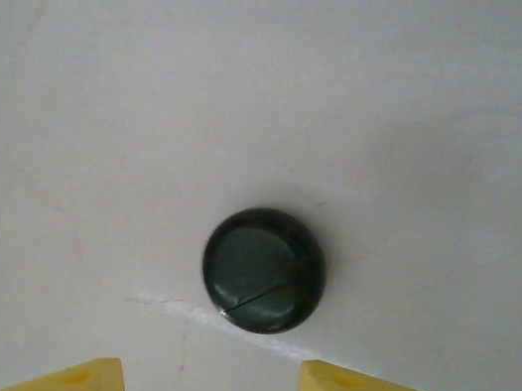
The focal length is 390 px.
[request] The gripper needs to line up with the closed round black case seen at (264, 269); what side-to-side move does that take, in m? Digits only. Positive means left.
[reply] -0.020
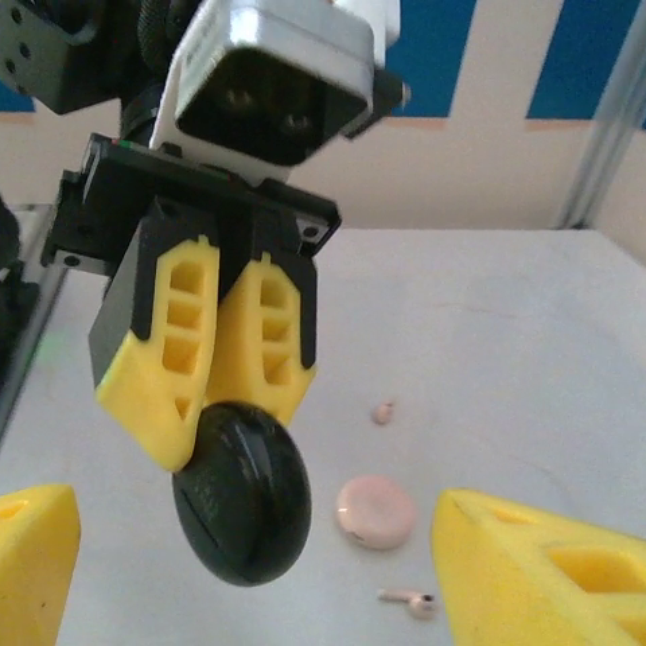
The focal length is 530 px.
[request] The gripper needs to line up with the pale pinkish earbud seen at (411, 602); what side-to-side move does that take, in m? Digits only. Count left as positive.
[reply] -0.091
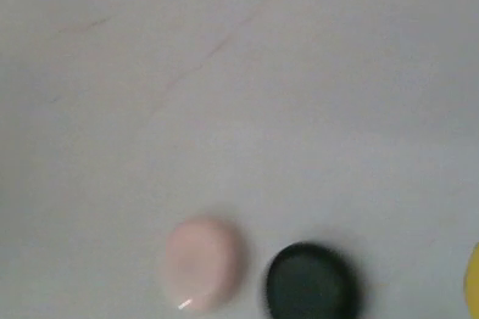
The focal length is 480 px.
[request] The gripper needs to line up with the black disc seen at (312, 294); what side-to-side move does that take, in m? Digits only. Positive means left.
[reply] -0.040
